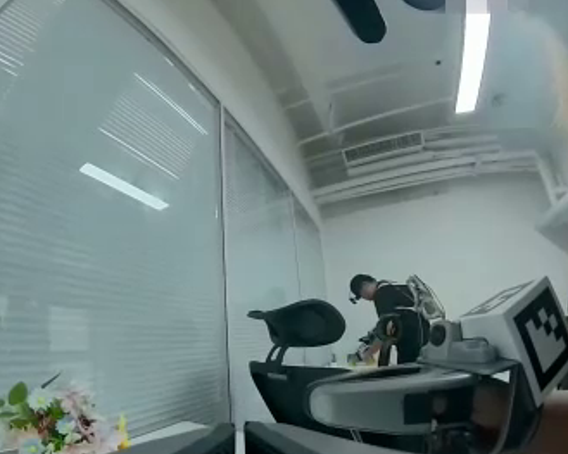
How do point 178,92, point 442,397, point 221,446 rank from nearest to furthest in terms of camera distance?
point 221,446
point 442,397
point 178,92

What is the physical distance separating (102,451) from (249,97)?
7.325 feet

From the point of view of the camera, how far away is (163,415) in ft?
1.868

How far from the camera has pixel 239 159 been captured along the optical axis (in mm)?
1572

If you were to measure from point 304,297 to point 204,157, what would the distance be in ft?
4.696

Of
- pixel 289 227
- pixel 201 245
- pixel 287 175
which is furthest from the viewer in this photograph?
pixel 287 175

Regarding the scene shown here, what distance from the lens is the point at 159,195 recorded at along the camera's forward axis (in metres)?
0.837

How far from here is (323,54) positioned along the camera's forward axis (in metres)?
2.345

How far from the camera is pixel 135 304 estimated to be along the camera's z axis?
61.8cm

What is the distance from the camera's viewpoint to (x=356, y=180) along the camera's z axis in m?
3.135

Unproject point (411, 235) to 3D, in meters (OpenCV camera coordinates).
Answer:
(1.522, 0.060, 3.069)

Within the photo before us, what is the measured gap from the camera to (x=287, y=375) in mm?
672

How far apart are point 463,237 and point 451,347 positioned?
3.325 metres

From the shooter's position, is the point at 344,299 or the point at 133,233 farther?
the point at 344,299

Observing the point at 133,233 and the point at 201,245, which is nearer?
the point at 133,233

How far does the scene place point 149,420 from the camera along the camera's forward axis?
1.713 feet

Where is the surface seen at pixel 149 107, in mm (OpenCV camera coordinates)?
(-485, -475, 899)

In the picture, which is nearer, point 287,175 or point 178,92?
point 178,92

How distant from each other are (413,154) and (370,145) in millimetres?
500

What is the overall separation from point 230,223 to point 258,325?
21.07 inches

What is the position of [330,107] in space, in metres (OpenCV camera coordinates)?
(0.519, -1.297, 2.856)

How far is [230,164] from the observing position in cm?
142.3

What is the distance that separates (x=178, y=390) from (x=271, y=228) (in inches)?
49.51
